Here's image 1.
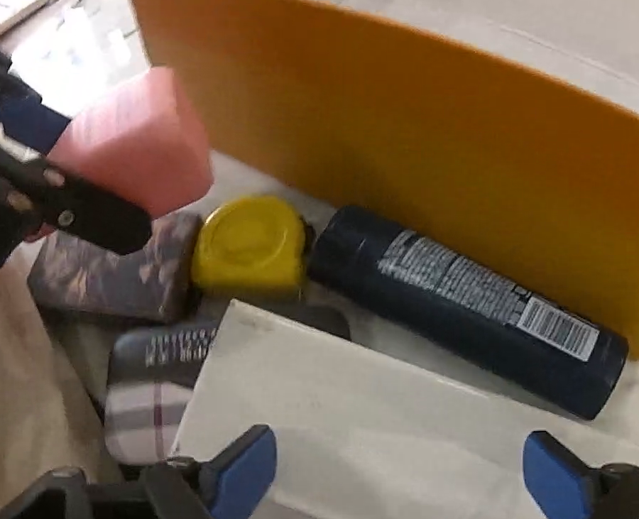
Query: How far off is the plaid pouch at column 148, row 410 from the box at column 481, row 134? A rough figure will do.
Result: Just about 16 cm.
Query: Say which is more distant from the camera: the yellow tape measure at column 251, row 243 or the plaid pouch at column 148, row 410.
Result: My answer is the yellow tape measure.
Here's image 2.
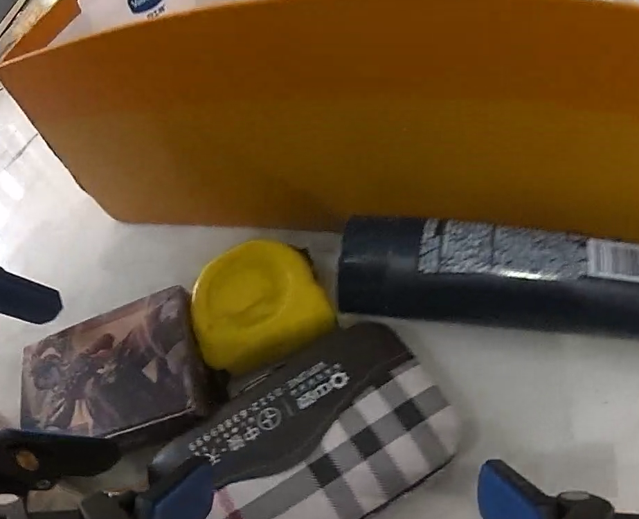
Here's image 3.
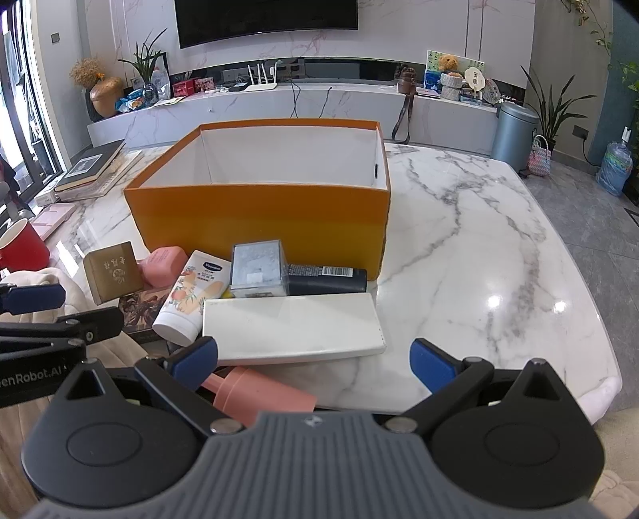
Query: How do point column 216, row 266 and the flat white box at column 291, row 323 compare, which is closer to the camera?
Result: The flat white box at column 291, row 323, by the look of it.
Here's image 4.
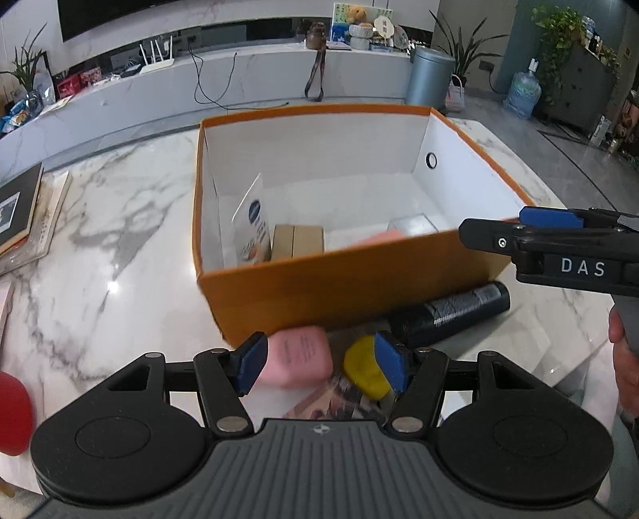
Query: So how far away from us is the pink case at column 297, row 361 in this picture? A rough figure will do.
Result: Approximately 20 cm.
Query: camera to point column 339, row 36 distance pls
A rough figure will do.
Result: Close to 142 cm.
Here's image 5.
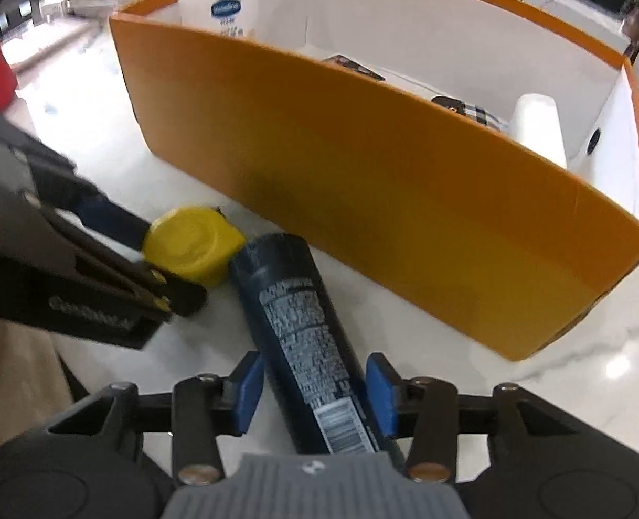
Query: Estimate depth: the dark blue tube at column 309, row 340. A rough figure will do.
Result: Looks like 16 cm.
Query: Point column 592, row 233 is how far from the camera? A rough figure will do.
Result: Point column 592, row 233 sits about 11 cm away.
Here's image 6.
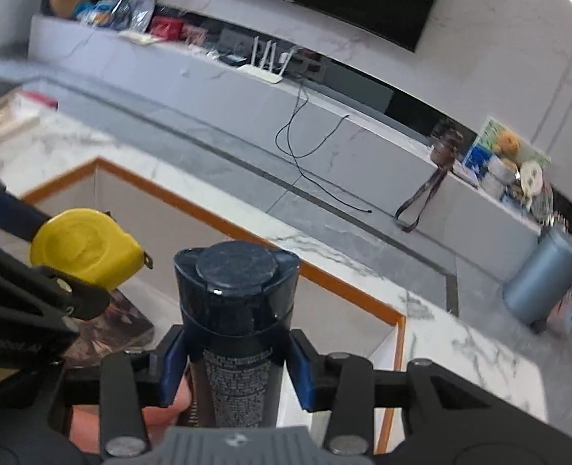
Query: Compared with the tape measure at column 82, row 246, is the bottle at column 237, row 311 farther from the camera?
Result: No
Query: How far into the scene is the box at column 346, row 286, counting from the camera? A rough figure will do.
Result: Roughly 27 cm from the viewpoint.
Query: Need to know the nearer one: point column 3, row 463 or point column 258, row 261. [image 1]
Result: Point column 3, row 463 is in front.
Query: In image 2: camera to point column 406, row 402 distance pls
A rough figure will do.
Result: 15 cm or so.
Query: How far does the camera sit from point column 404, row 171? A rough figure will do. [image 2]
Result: 17 cm or so.
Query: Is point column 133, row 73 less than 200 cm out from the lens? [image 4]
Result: Yes
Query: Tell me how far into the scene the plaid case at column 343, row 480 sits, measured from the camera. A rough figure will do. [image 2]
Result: Depth: 14 cm.
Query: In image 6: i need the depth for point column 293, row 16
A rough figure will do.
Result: Roughly 159 cm from the viewpoint.
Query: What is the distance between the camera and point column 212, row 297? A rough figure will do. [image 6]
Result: 10 cm or so.
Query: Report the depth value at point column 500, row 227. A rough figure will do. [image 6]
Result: 148 cm.
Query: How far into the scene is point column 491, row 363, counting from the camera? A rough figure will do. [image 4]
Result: Somewhere near 8 cm.
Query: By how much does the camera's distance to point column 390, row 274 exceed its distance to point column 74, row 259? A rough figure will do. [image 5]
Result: Roughly 10 cm.
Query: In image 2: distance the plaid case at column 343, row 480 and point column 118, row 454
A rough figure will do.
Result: My estimate is 8 cm.
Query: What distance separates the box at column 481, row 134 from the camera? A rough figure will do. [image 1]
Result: 17 cm from the camera.
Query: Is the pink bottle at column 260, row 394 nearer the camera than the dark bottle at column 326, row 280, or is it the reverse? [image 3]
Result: The pink bottle, it seems.
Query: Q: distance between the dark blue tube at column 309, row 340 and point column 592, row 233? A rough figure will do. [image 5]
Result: They're about 11 cm apart.
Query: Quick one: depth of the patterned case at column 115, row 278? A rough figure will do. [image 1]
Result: Somewhere near 23 cm.
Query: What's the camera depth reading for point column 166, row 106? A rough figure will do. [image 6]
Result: 174 cm from the camera.
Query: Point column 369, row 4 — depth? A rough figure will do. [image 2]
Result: 12 cm.
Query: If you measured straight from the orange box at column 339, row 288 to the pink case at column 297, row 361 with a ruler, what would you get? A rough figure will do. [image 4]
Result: It's about 6 cm.
